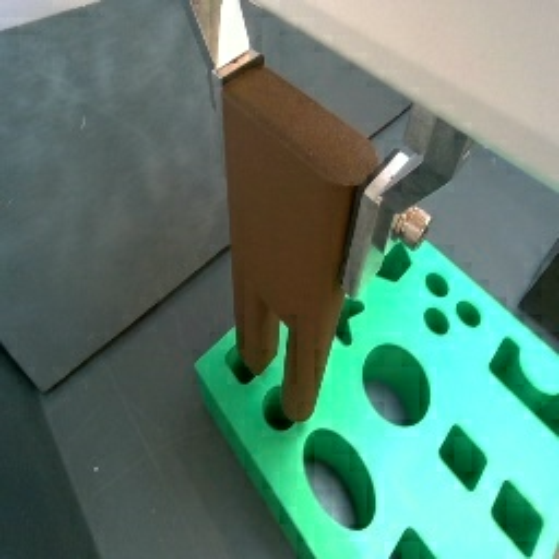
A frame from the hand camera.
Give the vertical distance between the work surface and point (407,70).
~25.4 cm
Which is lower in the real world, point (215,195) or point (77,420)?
Point (77,420)
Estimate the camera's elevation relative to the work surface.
~28.7 cm
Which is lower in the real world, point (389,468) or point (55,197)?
Point (389,468)
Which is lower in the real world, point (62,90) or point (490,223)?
Point (490,223)
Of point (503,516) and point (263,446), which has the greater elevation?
Point (263,446)
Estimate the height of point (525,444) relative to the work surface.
~5.0 cm
